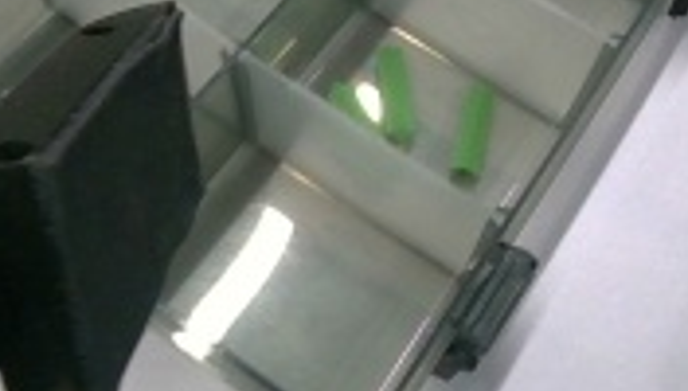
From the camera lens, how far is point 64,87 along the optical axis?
0.089 m

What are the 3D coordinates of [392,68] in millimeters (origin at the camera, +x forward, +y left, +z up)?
(217, -13, 33)

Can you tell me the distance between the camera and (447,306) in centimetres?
15.1

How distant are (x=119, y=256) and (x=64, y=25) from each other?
0.478ft

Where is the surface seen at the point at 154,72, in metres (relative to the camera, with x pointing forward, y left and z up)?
(0.099, 0.022, 0.014)

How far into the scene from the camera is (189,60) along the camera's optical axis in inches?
7.45

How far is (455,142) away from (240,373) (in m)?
0.088

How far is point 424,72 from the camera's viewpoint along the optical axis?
8.54 inches

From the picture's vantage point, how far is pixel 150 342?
7.52 inches

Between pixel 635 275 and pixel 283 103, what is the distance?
0.093 meters

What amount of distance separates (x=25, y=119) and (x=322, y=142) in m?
0.101

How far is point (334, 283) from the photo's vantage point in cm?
19.7

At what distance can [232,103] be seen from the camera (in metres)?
0.186

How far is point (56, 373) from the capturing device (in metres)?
0.085

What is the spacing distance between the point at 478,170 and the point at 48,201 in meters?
0.139

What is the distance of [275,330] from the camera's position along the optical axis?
19.2cm

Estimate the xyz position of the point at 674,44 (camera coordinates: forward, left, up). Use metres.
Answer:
(0.224, -0.091, 0.041)

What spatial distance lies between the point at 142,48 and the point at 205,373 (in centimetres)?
10.7
